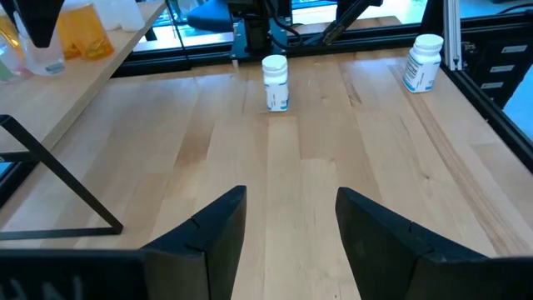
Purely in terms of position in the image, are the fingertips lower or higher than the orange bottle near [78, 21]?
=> lower
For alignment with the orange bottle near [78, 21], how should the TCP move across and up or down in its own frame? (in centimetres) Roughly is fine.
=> left by 24, up by 9
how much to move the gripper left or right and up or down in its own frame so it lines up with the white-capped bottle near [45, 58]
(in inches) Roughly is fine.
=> left by 10, up by 2
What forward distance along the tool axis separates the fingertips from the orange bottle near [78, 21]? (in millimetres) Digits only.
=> 251
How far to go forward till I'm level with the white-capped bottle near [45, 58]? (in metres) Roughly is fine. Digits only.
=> 0.23
